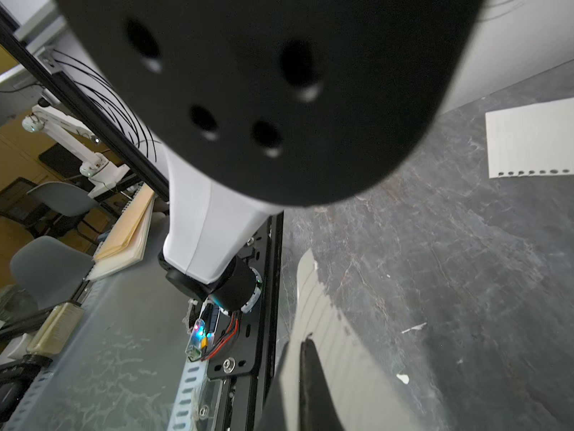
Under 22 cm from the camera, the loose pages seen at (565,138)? no
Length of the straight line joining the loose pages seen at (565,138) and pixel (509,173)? 7.8 cm
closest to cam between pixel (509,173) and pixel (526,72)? pixel (509,173)
